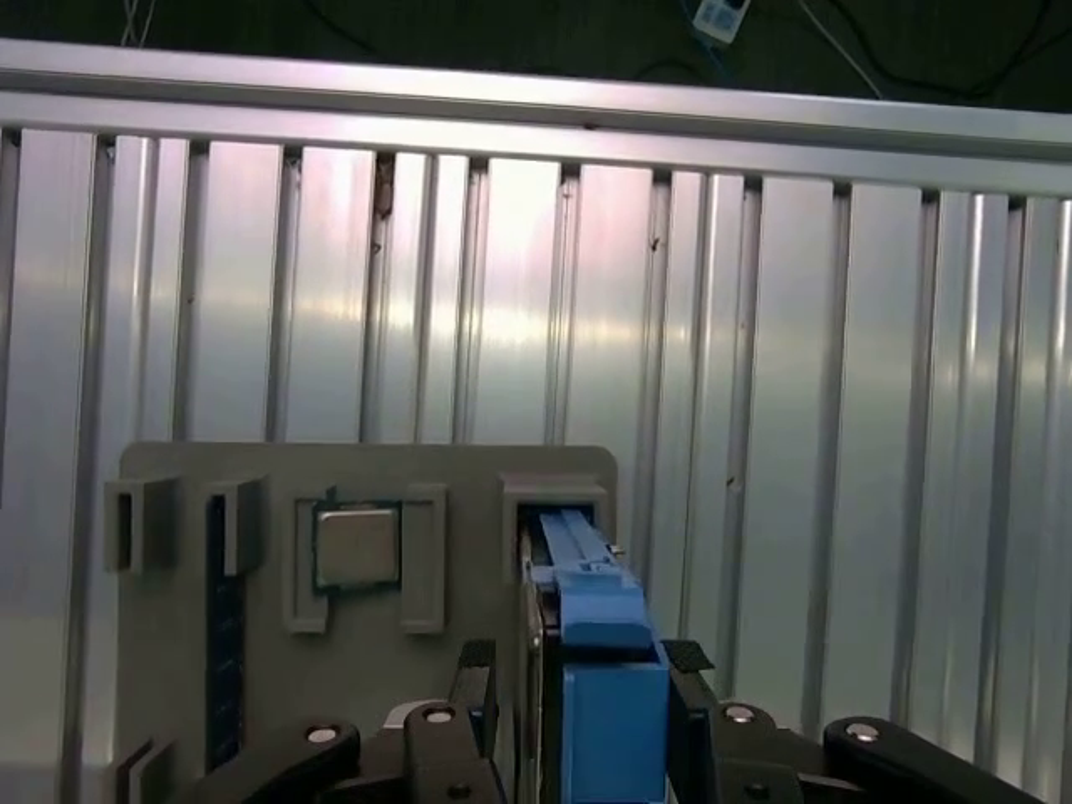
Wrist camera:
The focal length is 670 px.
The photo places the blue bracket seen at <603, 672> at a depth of 4.9 in.
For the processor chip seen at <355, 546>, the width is 1.3 in.
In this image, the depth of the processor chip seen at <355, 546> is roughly 10.5 in.
